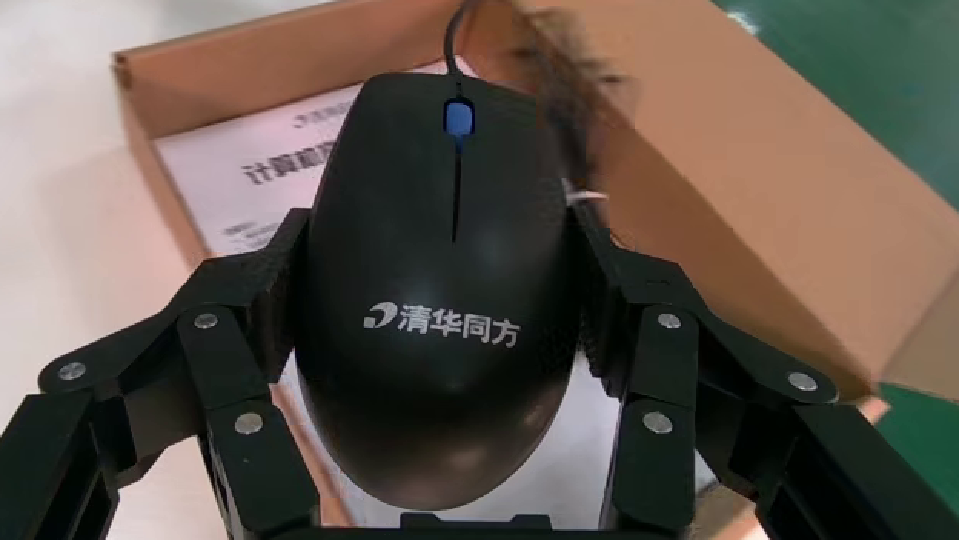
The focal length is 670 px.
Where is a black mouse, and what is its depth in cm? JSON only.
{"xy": [435, 340], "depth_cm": 11.9}
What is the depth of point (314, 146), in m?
0.30
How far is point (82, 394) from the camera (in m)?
0.10
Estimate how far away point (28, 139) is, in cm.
27.9
